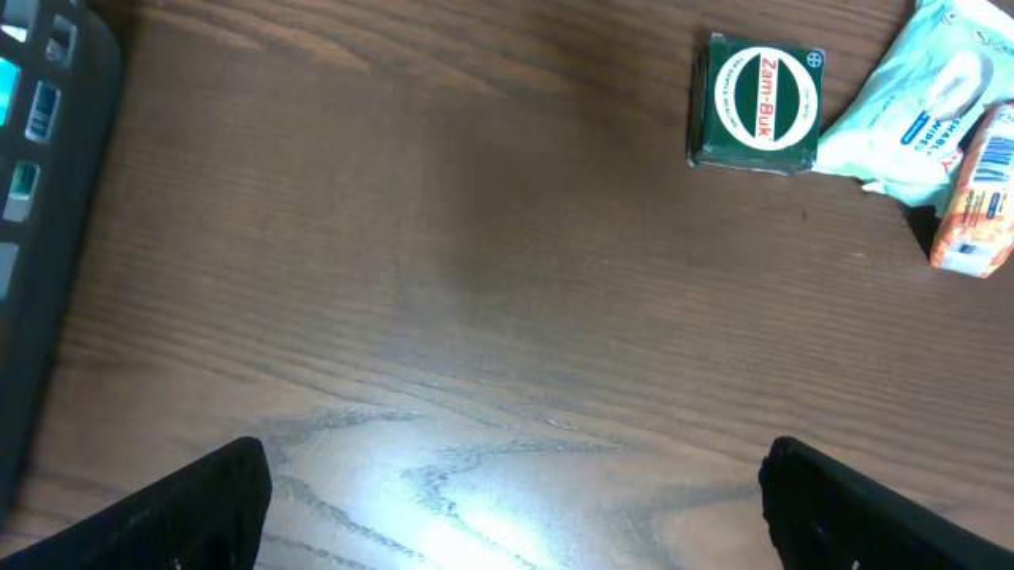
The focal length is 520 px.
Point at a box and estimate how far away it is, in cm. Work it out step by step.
Pixel: (754, 102)
Endpoints: (692, 98), (820, 109)
Apparent size = sqrt((820 - 692)^2 + (109 - 98)^2) = 128 px
Actual size: about 6.4 cm
Distance = focal length * actual size / apparent size = 520 * 6.4 / 128 = 26.0 cm
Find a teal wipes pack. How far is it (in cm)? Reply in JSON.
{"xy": [941, 78], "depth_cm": 26.2}
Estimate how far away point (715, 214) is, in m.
0.29
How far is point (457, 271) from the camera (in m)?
0.28
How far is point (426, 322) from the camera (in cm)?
27.9
